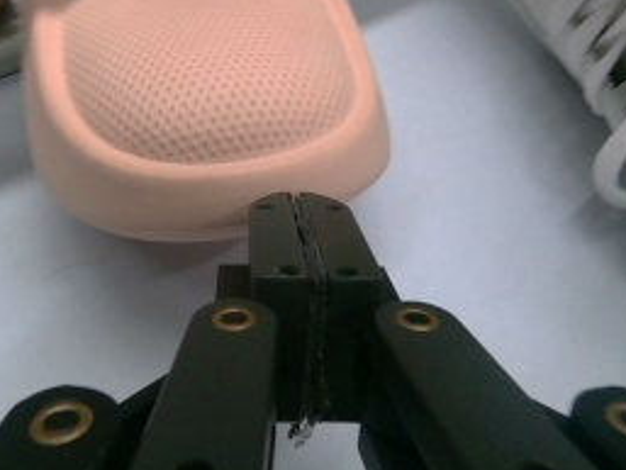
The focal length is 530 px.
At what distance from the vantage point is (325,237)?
92mm

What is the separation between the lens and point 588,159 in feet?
0.66

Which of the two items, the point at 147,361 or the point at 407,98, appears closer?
the point at 147,361

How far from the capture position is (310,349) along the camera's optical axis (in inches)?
3.22

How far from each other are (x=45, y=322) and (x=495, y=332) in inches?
4.76

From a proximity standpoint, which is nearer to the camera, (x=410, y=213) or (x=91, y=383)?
(x=91, y=383)

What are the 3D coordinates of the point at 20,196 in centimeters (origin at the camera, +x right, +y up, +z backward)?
(-8.4, 1.1, -14.4)

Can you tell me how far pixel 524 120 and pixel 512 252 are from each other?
0.206 feet

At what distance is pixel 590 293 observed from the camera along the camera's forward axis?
0.17m

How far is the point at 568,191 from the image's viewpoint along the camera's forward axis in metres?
0.19

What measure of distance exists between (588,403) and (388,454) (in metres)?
0.03

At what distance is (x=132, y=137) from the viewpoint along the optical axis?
108mm

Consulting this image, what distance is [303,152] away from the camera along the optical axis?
0.11 m

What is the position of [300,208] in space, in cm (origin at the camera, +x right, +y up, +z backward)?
(-0.3, 0.5, -10.5)

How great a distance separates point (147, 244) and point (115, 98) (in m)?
0.05

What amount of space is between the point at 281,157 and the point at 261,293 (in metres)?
0.04

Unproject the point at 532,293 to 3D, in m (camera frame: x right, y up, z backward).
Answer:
(0.064, -0.017, -0.163)

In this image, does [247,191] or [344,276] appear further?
[247,191]

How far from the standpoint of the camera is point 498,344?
0.15 meters

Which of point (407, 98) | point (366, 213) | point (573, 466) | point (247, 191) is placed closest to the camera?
point (573, 466)

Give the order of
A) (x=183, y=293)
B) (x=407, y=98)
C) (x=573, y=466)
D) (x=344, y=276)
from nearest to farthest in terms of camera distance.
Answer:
(x=573, y=466) → (x=344, y=276) → (x=183, y=293) → (x=407, y=98)

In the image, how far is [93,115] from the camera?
4.36 inches

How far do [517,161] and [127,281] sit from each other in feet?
0.45
